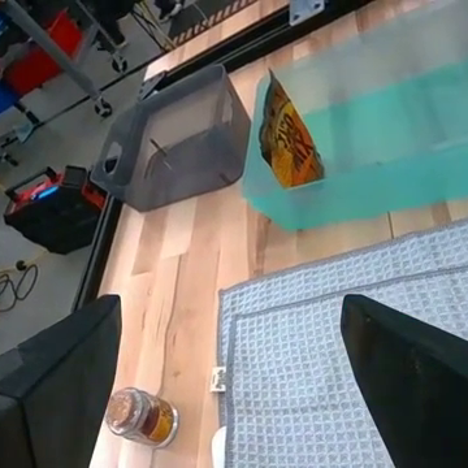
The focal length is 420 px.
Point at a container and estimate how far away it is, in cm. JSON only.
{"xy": [174, 129], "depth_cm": 63.1}
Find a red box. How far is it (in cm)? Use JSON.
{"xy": [33, 70], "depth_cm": 299.8}
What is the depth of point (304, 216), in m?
0.393
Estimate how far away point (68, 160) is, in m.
3.071
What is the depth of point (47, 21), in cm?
296.6
